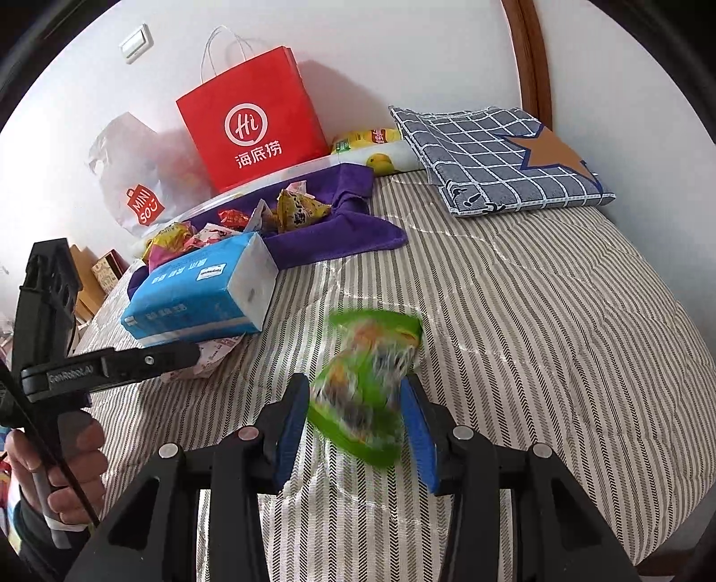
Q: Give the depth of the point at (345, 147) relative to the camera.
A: Estimated at 0.442 meters.
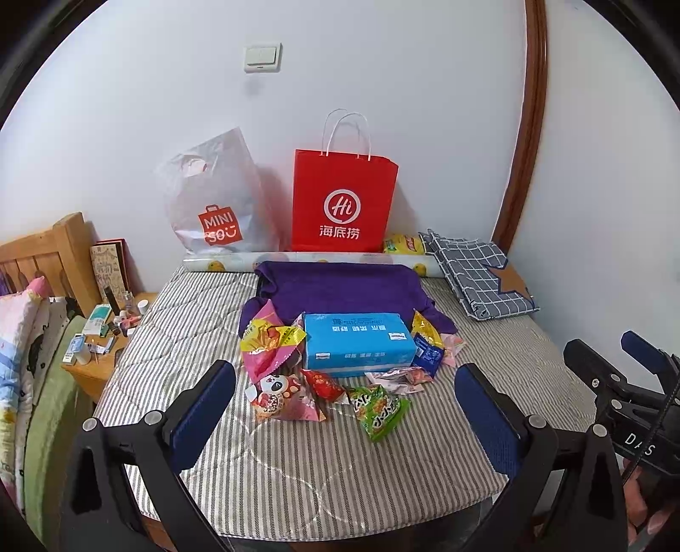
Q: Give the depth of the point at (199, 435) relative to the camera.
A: Estimated at 0.069 meters.
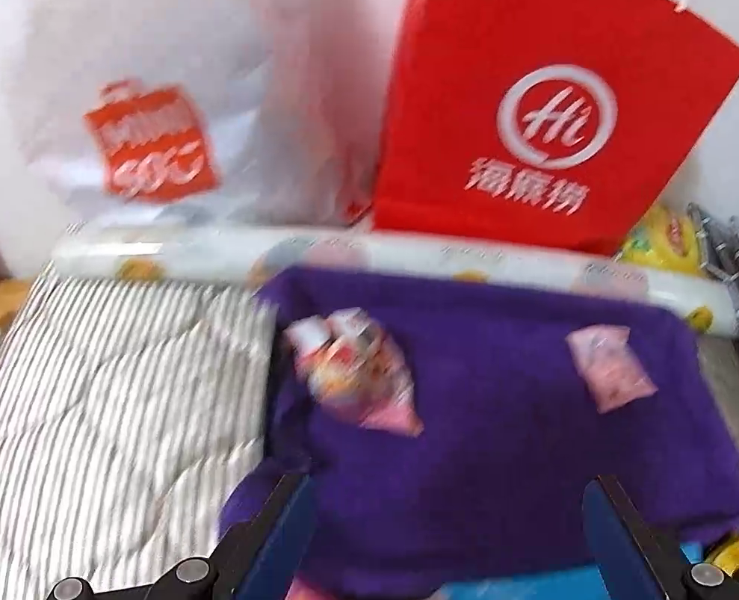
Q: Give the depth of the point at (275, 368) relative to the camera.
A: Estimated at 0.265 meters.
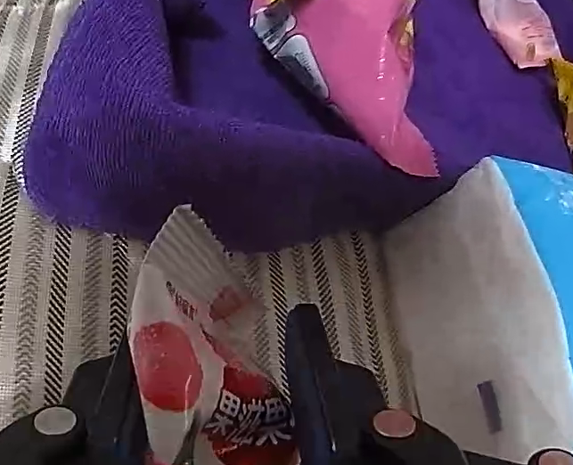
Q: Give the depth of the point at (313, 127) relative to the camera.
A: Estimated at 0.194 meters.
